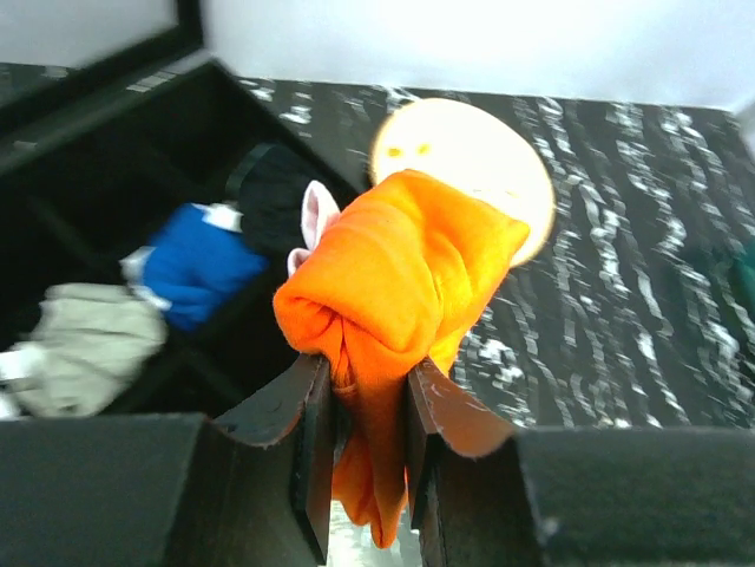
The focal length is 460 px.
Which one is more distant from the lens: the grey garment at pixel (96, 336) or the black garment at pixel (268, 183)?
It's the black garment.
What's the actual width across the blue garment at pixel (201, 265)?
My estimate is 7.0 centimetres.
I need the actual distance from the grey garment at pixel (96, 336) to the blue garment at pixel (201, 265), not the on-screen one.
Around 7.9 centimetres.
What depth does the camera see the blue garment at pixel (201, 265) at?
Maybe 32.3 centimetres.
